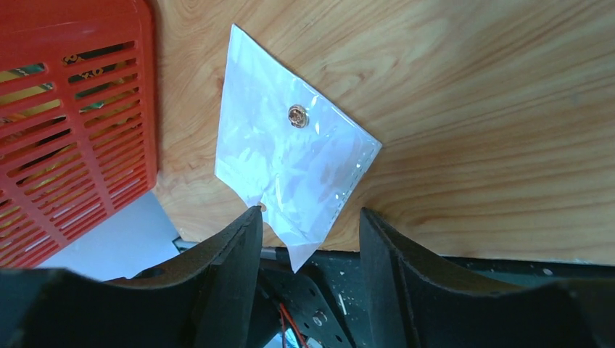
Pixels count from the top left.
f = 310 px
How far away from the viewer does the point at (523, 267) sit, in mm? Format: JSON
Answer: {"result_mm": 108}
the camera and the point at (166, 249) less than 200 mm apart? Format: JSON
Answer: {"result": false}
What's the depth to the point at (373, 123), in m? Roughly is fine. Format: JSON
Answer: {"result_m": 0.12}
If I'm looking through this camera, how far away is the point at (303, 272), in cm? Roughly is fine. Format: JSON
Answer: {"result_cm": 22}
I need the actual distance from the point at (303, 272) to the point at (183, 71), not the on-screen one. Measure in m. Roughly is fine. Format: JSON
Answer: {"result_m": 0.16}
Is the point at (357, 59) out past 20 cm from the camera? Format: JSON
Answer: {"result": false}
